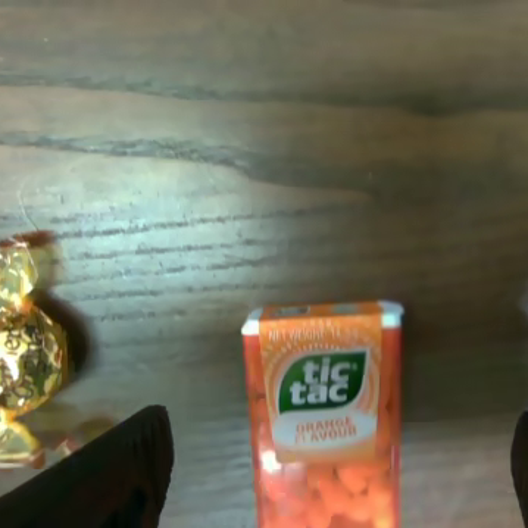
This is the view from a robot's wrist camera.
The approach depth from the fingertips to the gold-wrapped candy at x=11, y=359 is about 1.5 cm.
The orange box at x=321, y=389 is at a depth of 11.2 cm.
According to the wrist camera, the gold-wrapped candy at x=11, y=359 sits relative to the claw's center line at 0.5 cm up.
